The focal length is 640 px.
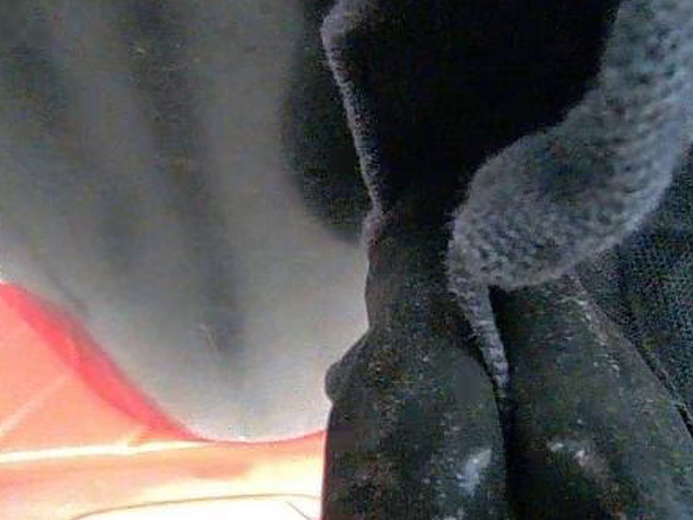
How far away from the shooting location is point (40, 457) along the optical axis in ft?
1.03

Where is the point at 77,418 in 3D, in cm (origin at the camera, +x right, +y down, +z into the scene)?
(-13.2, 7.8, 32.3)

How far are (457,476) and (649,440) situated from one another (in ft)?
0.06

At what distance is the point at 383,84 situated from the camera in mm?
79

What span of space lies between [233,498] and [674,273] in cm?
29.0

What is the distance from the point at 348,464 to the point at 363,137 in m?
0.05

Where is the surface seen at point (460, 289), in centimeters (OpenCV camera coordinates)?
(1.1, 0.3, 6.1)

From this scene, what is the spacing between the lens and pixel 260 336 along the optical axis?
0.648 ft

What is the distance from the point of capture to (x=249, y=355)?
0.703 ft

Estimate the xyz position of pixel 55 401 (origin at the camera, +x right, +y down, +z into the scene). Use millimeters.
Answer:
(-144, 70, 328)

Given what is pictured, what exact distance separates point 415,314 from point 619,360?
19 mm

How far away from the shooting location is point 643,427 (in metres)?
0.05

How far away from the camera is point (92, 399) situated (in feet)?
1.07

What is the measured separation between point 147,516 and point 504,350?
32.8 centimetres

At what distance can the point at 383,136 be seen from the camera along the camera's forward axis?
3.39 inches

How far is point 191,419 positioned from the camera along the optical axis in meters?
0.30

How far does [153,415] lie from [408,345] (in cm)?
27.1

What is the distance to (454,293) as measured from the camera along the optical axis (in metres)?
0.06
